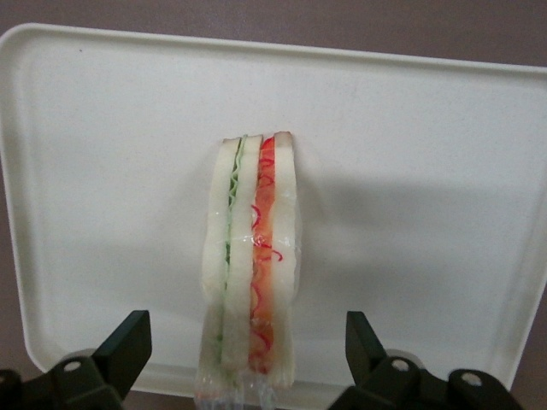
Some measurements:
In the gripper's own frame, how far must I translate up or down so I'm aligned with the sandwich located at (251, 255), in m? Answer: The gripper's vertical error to the sandwich located at (251, 255), expressed in its own frame, is 0.028 metres up.
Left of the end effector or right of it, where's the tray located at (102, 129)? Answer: Measured against the claw, the tray located at (102, 129) lies left.
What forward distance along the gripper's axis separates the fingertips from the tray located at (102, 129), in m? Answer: The along-axis distance from the fingertips to the tray located at (102, 129) works out to 0.080 metres.
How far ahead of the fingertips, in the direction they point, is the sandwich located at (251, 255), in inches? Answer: The axial distance from the jaws to the sandwich located at (251, 255) is 0.4 inches.
